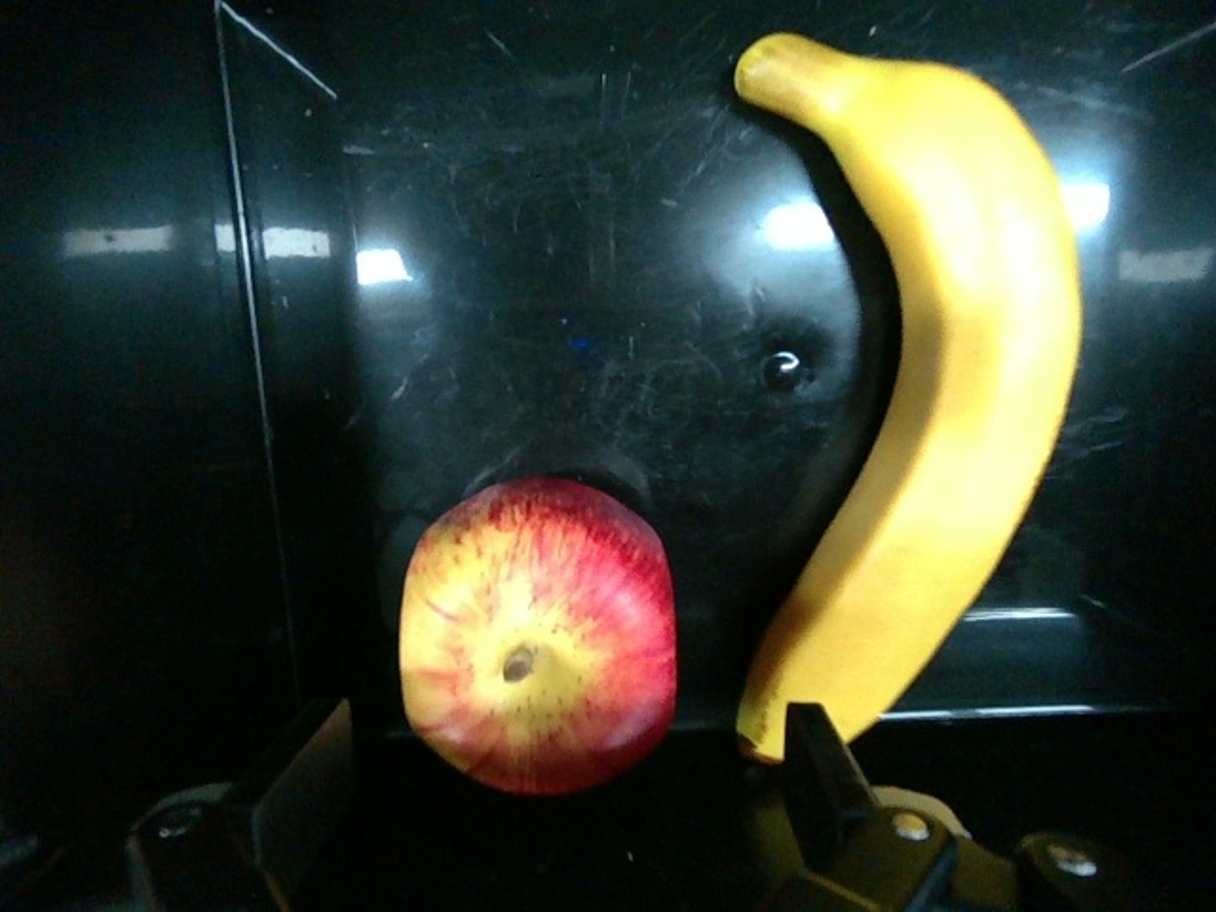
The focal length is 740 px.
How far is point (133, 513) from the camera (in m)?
0.159
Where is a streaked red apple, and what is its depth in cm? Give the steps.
Pixel: (536, 637)
Edge pixels: (399, 636), (675, 636)
Span in pixels = 675 - 399 = 276 px
Real span ~ 5.8 cm
Distance = focal length * real span / span in pixels = 740 * 5.8 / 276 = 15.6 cm
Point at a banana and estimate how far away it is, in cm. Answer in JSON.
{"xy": [950, 380], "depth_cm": 17.1}
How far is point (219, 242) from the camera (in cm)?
19.1
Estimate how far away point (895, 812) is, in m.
0.110
